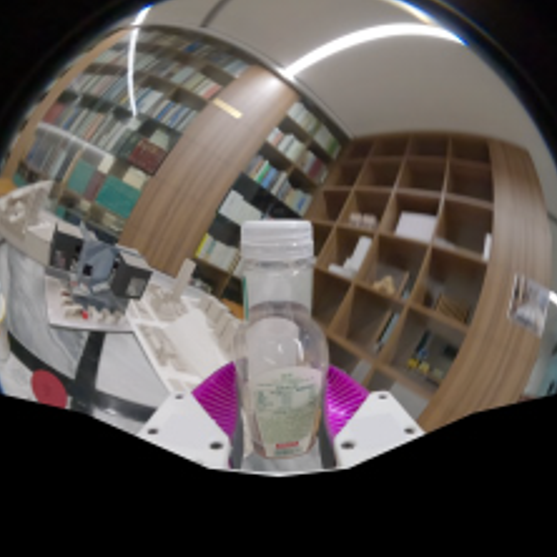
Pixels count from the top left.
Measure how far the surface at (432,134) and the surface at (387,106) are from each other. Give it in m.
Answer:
Approximately 0.606 m.
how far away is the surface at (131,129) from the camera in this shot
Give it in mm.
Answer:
Approximately 1324 mm.
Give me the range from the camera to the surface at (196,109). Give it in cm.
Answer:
Approximately 158.6 cm.
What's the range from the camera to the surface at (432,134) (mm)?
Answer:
Approximately 1544 mm.
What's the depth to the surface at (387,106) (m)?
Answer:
Approximately 1.643 m.
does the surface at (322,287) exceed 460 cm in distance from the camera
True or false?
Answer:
False.
